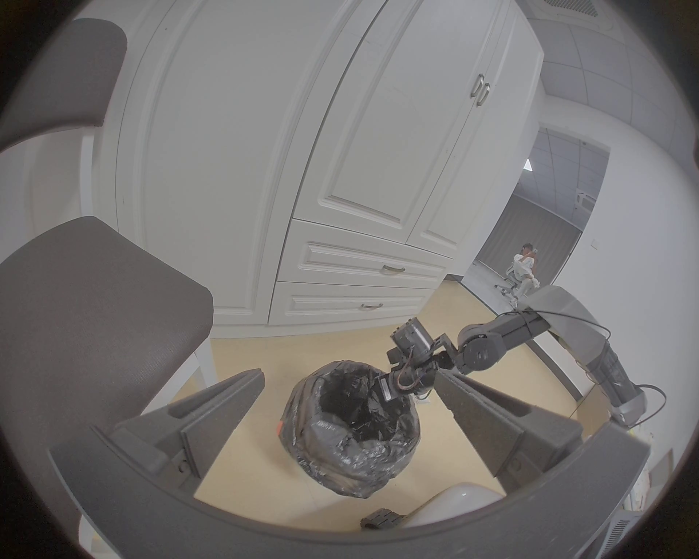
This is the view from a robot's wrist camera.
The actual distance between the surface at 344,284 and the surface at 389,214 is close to 263 mm.
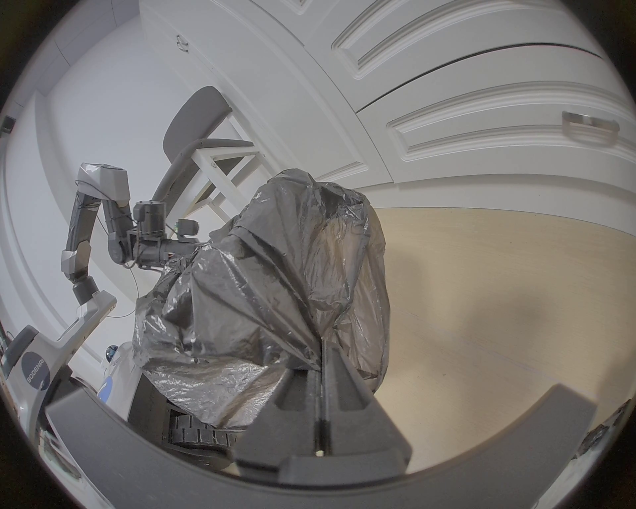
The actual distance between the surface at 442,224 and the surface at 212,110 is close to 861 mm.
